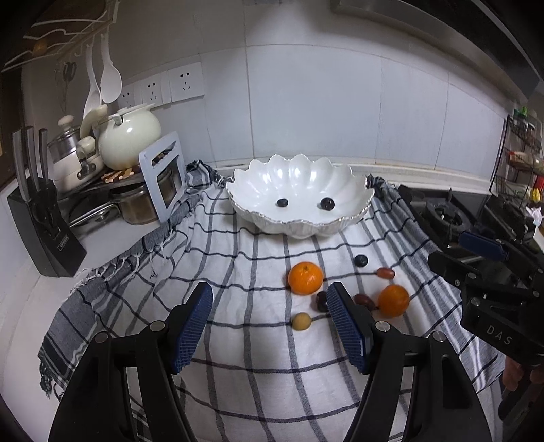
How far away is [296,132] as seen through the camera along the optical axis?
1.600ft

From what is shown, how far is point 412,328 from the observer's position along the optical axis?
0.21m

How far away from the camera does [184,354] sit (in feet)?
0.22

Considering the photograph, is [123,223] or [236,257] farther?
[123,223]

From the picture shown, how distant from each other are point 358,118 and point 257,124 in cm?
26.6

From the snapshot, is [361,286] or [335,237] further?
[335,237]

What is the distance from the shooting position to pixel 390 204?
402 mm

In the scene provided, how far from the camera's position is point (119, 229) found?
427 millimetres

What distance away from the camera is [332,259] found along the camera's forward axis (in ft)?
1.07

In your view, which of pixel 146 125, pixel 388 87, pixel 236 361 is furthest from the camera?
pixel 388 87

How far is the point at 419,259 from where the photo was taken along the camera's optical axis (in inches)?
11.42

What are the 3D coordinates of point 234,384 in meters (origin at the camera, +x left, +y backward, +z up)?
(0.039, -0.184, -0.170)

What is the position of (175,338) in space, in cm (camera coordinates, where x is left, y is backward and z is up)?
(3.6, -6.8, -4.2)

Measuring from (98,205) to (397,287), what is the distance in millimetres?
652

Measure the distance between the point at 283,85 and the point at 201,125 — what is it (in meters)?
0.23

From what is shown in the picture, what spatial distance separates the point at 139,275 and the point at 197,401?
0.23m

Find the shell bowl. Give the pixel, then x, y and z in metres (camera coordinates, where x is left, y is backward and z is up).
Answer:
[354,218], at (-0.134, -0.313, 0.020)

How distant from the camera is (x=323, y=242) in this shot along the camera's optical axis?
359 millimetres
